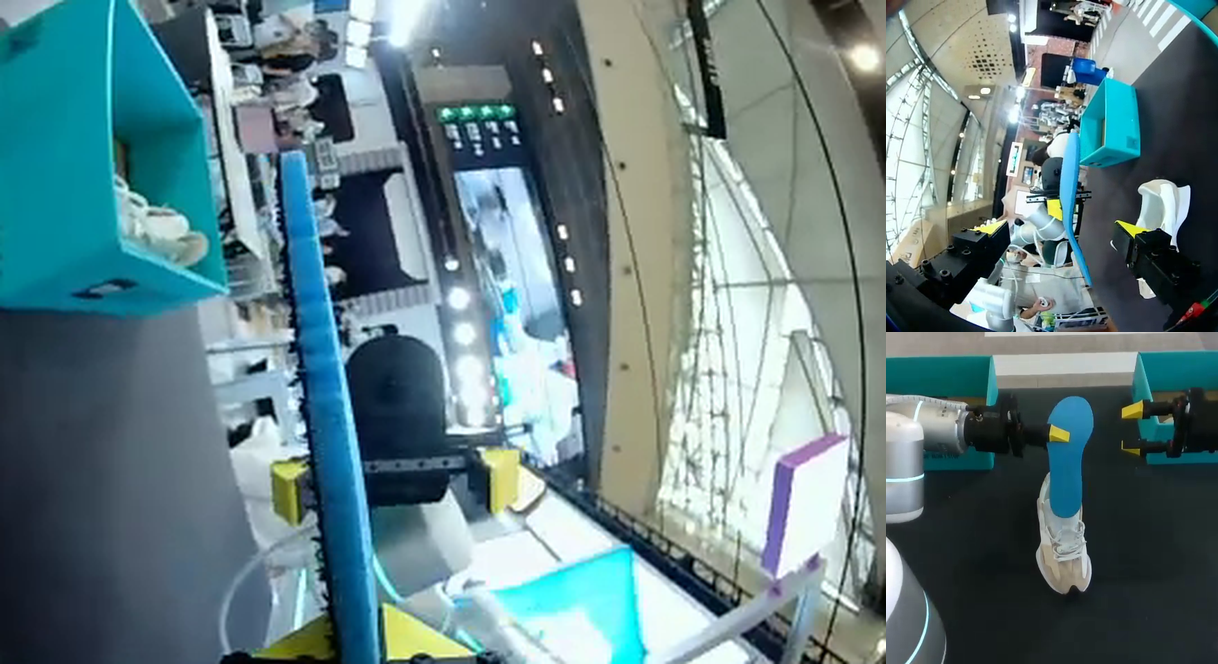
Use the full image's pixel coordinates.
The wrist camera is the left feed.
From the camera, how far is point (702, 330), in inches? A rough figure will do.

200 in.

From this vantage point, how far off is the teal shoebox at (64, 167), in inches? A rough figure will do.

11 in.

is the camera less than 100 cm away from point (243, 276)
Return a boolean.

False

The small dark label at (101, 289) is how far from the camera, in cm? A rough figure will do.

37 cm.

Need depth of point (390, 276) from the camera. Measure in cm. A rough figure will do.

676 cm.

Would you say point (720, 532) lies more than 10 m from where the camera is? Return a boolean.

False

